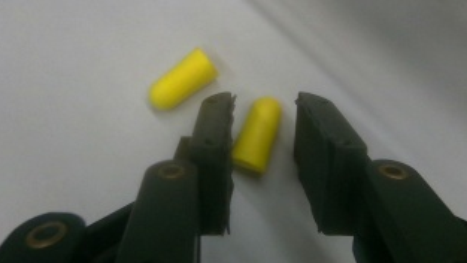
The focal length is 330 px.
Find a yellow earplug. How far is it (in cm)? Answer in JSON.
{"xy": [193, 73], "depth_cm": 11.1}
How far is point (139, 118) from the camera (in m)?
0.12
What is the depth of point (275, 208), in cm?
10.7
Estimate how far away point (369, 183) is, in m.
0.06
